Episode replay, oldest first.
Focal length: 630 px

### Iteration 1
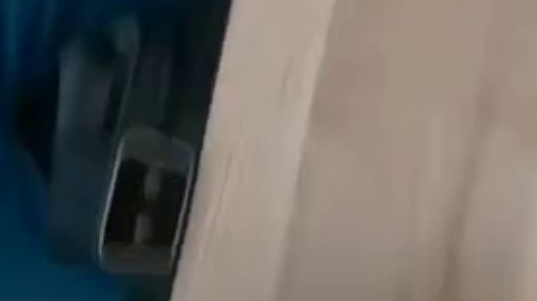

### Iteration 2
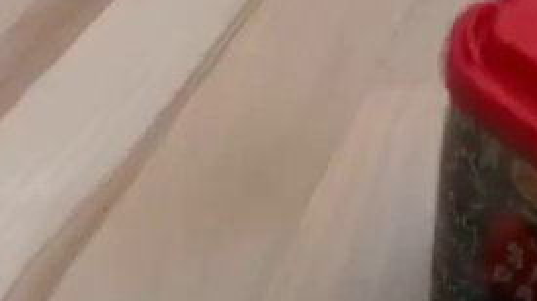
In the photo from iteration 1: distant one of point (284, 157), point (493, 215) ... point (284, 157)
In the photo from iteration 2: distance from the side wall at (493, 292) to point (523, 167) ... 27 millimetres
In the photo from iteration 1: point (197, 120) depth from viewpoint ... 277 millimetres
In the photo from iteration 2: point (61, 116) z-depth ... 194 millimetres
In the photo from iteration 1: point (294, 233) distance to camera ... 253 millimetres
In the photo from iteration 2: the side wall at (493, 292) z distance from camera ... 88 millimetres
